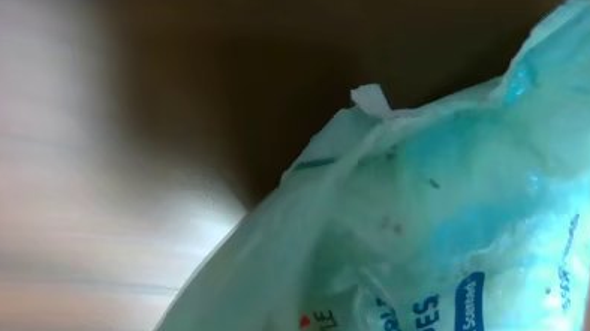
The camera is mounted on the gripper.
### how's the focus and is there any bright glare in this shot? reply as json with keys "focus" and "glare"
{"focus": "soft and blurry", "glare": true}

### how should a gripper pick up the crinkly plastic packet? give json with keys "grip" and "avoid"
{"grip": "gentle but firm hold around the body", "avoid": "squeezing hard or tearing the thin plastic"}

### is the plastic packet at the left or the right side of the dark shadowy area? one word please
right

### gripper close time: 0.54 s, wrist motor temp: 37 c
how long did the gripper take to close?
the gripper took 0.54 s to close.

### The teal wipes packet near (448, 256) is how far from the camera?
9 cm

